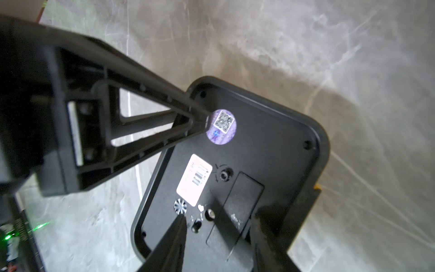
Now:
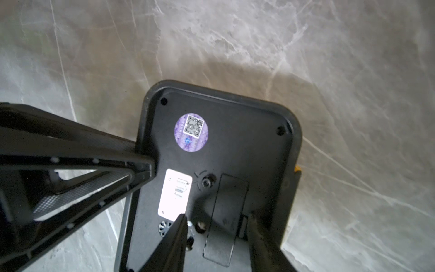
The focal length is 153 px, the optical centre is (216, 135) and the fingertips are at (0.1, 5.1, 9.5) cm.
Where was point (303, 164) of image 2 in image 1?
[338, 190]
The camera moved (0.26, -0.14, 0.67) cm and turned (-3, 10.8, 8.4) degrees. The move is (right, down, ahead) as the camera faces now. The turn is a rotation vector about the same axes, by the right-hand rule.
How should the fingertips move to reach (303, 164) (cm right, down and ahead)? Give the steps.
Same point in image 1: (338, 190)
Lens distortion: small
Without the rotation = (338, 190) rotated by (3, -10.8, -8.4) degrees = (300, 161)
Disparity in x = 300 − 303 = -3 px, too small to triangulate
Estimated depth ≈ 12.0 cm
Right of the camera ≈ 6.8 cm
Down from the camera ≈ 2.1 cm
From the fingertips = (right, down, depth) − fingertips = (6.8, 2.1, 12.0) − (0.1, 5.1, 9.5) = (6.7, -3.0, 2.5) cm
Is that point where the fingertips would close? no
